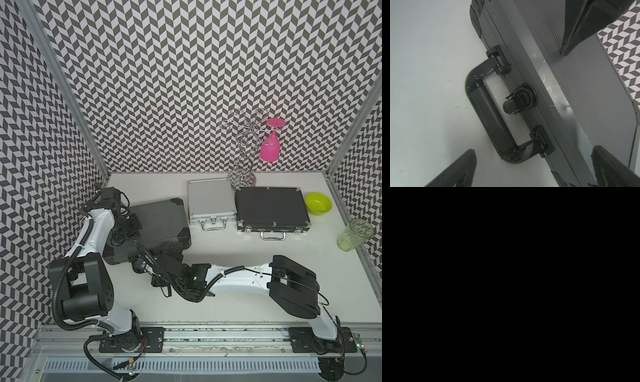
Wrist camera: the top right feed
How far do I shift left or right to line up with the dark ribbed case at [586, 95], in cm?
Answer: 8.7 centimetres right
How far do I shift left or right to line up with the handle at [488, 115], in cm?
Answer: 4.8 centimetres left
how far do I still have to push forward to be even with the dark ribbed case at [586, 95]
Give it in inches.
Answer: 3.2 inches
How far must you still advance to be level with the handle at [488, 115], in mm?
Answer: 58 millimetres
